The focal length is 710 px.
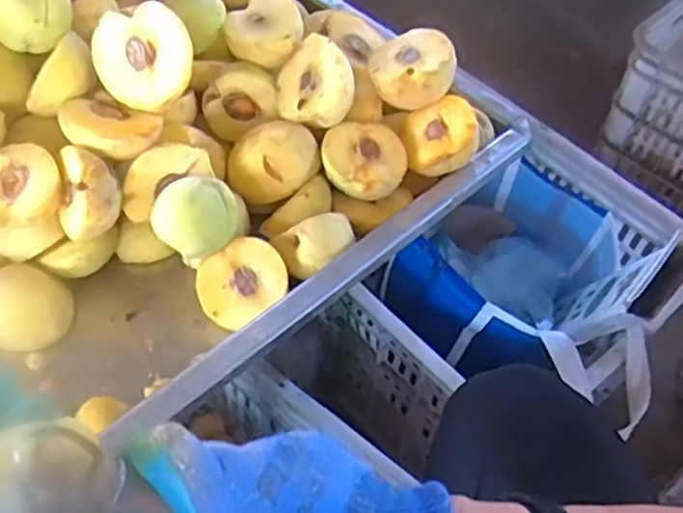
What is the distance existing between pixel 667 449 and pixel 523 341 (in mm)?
440

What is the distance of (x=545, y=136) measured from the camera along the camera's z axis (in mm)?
931

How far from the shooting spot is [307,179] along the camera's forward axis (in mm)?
562

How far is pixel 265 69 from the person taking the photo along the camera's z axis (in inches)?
23.52

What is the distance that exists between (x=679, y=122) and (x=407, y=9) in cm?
83.5

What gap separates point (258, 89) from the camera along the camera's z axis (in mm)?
597

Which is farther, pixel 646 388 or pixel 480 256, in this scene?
pixel 480 256

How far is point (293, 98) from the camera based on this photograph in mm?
580

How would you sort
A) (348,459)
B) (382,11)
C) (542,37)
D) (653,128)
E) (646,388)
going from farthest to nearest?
1. (382,11)
2. (542,37)
3. (653,128)
4. (646,388)
5. (348,459)

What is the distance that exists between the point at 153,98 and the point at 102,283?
158 millimetres

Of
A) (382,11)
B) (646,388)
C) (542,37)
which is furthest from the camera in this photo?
(382,11)

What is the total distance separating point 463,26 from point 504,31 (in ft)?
0.33

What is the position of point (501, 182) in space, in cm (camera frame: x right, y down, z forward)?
(20.6, -9.5, 91.0)

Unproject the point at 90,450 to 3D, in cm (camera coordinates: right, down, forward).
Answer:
(-10.6, 8.2, 29.9)

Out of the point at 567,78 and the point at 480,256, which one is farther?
the point at 567,78

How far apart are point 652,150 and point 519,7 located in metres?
0.59

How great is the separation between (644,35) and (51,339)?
3.298ft

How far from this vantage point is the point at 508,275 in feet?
2.88

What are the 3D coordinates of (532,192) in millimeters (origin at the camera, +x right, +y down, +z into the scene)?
(238, -80, 880)

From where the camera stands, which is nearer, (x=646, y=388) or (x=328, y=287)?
(x=328, y=287)

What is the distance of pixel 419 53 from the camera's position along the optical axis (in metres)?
0.59

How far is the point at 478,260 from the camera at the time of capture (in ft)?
2.94

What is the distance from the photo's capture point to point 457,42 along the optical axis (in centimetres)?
173.4
